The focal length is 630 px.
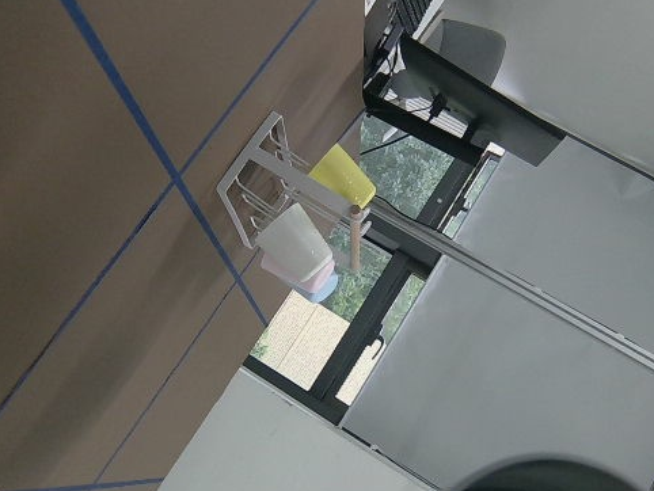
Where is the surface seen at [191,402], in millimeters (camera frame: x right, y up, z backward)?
(-261, -304, -1218)

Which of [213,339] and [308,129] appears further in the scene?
[213,339]

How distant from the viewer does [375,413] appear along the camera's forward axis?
268.1 cm

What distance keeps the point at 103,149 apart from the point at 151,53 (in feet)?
0.30

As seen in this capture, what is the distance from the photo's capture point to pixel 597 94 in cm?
269.1

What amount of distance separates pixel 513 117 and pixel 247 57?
53.2 centimetres

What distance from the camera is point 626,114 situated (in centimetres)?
269.1

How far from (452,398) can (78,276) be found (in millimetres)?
2285

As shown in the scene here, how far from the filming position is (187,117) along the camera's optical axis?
653mm

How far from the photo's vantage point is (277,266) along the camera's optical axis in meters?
0.84

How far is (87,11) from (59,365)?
0.39 metres

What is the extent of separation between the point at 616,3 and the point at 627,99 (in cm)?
49.7

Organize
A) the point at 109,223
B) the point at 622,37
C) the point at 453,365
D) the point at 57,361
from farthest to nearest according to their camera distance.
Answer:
1. the point at 453,365
2. the point at 622,37
3. the point at 57,361
4. the point at 109,223

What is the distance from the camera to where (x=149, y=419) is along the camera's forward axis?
104.7 cm

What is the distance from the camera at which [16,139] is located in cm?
45.9

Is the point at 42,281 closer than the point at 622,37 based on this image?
Yes

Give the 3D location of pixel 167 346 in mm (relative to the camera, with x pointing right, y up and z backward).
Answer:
(-237, -151, -941)

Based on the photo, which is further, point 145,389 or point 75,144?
point 145,389

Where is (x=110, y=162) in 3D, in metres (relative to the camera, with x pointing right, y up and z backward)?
(-0.194, 0.074, -0.574)

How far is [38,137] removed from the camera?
1.567 feet

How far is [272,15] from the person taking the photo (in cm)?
70.0

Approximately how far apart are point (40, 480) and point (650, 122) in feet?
8.72

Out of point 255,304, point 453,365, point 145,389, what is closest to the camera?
point 145,389
